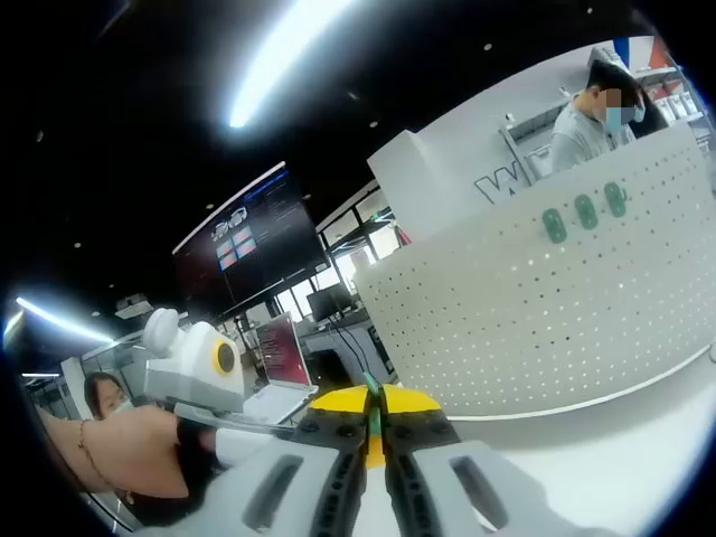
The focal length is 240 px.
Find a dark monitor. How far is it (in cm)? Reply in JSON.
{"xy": [329, 301], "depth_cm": 300.8}
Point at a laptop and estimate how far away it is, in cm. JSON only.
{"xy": [289, 391], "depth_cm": 68.0}
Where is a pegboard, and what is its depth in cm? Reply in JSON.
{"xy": [500, 321], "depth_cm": 31.2}
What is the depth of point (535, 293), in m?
0.269
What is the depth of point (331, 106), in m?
1.939
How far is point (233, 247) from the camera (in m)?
0.644
